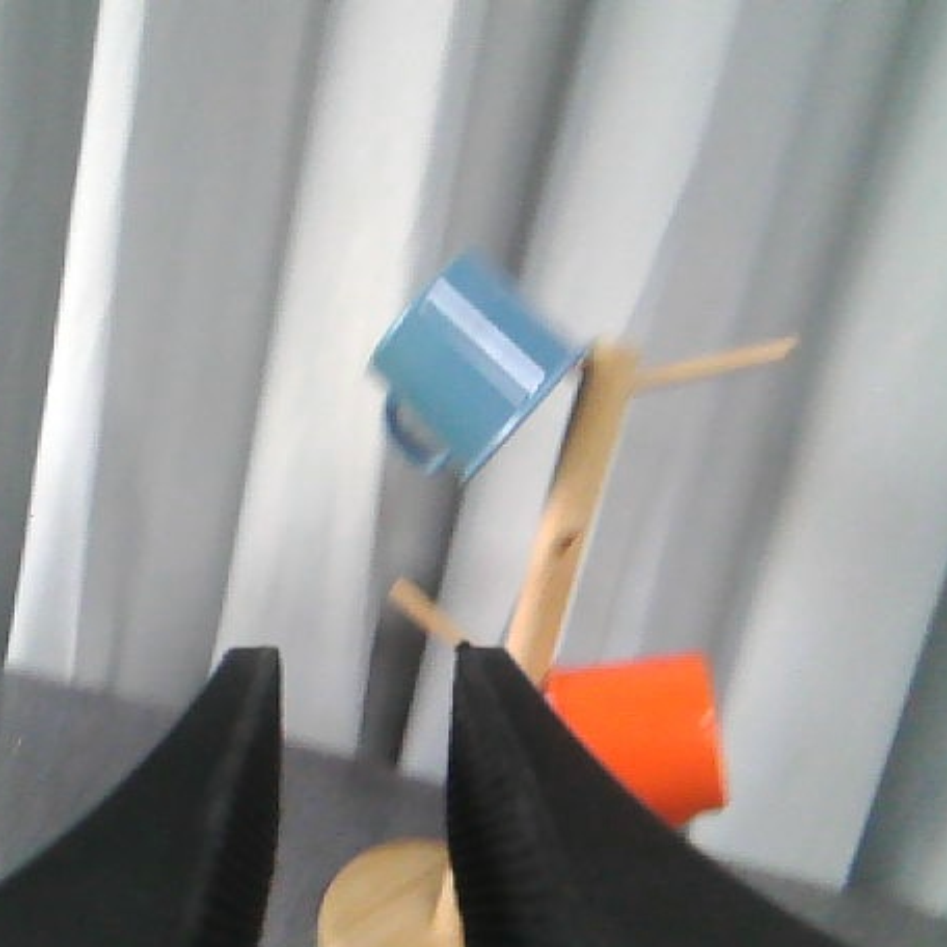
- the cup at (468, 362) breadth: 3 inches.
